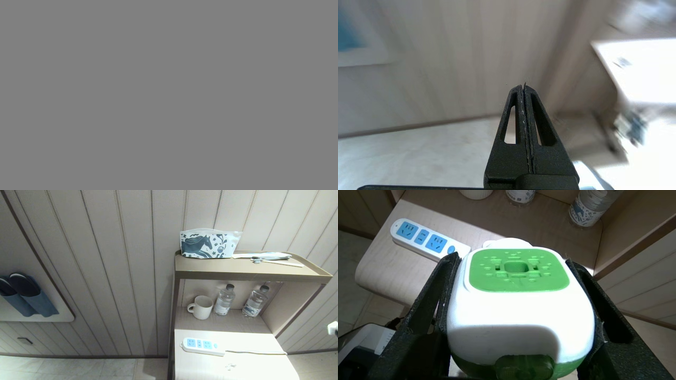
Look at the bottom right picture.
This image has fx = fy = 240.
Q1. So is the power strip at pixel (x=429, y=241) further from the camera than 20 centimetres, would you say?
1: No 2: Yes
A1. 2

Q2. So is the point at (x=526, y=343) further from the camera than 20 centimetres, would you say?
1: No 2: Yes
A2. 1

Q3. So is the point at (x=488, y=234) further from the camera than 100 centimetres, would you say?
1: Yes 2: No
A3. 2

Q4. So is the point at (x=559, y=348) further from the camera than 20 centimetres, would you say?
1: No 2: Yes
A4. 1

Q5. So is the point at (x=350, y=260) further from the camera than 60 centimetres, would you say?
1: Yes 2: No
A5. 1

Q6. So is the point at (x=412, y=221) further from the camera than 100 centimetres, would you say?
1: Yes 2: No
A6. 2

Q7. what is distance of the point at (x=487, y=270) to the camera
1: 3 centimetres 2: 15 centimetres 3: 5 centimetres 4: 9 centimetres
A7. 4

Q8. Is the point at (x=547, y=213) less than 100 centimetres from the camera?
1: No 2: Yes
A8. 2

